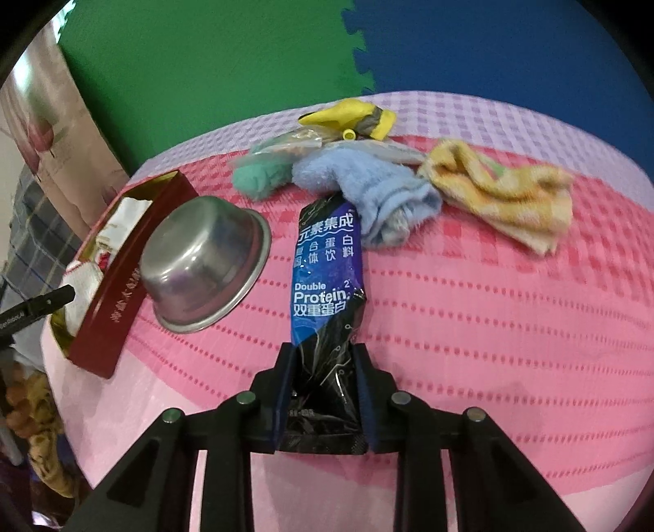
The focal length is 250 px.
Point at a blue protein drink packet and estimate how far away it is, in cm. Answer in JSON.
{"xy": [325, 266], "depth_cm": 14.0}
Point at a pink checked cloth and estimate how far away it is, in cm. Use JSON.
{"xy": [491, 307], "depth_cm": 12.3}
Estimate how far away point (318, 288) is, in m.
0.14
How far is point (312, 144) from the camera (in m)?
0.17
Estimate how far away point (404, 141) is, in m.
0.23
